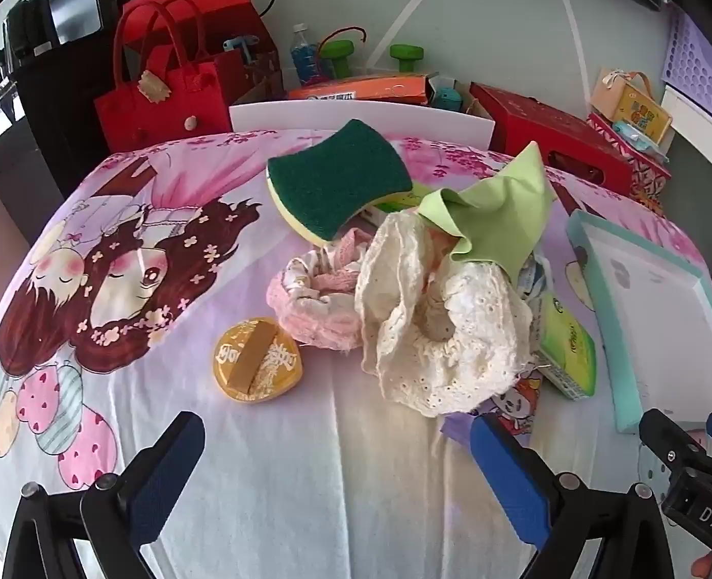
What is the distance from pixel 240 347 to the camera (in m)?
0.167

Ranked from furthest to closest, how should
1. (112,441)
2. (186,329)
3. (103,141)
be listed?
(103,141), (186,329), (112,441)

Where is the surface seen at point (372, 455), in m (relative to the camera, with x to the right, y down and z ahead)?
(0.010, 0.088, 0.152)

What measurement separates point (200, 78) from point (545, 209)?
0.492m

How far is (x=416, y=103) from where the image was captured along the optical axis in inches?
16.25

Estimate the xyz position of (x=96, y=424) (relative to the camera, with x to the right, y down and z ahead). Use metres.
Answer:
(-0.175, 0.085, 0.142)

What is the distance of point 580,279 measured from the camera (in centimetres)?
25.1

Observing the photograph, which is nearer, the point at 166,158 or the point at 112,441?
the point at 112,441

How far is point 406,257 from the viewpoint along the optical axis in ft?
0.480

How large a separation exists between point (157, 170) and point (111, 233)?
0.133m

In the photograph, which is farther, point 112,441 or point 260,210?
point 260,210

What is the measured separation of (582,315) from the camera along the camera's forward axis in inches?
8.71

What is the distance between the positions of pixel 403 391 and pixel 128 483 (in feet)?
0.473

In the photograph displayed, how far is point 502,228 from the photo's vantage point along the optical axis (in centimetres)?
18.6

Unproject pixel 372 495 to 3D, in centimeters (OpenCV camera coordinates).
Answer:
(1.0, 10.6, 13.7)

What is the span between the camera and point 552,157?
1.506 feet

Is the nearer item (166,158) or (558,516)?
(558,516)

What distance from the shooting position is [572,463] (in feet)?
0.475

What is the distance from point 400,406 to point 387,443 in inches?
0.92

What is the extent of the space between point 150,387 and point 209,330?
58 mm

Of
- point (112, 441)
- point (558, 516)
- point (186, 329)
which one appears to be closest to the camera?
point (558, 516)

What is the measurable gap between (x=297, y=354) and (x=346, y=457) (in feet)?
0.210

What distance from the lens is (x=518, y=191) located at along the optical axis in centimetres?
19.9
